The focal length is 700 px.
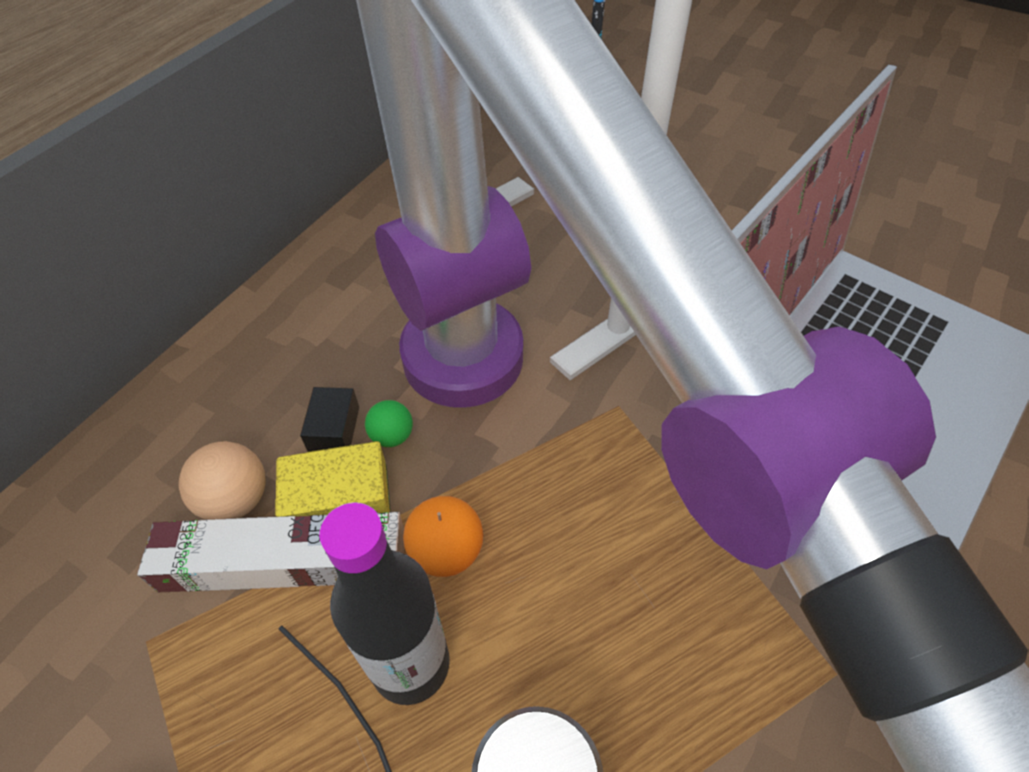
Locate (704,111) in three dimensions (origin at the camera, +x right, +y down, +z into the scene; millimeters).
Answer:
(263, -381, 964)

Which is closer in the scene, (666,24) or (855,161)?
(666,24)

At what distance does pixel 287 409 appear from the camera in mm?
666

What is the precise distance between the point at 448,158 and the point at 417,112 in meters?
0.04

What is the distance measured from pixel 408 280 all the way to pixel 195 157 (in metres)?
0.32

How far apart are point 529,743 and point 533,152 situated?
1.061ft

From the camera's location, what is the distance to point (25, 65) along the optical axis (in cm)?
240.9

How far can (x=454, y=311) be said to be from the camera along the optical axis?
57.2 cm

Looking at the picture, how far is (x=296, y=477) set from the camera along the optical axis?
576 millimetres

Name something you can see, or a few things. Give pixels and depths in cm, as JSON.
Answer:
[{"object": "block", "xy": [329, 419], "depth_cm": 62.0}, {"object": "box", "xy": [244, 553], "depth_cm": 53.7}]

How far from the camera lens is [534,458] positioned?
0.63m

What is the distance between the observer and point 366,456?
587 millimetres

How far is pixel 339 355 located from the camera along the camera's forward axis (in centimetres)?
70.6

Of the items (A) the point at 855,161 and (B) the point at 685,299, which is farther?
(A) the point at 855,161

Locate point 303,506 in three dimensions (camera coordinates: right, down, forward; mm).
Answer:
(-169, 97, 560)

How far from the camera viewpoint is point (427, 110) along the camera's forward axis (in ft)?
1.49

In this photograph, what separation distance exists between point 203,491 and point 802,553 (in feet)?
1.44

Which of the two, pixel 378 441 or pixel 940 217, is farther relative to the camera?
pixel 940 217
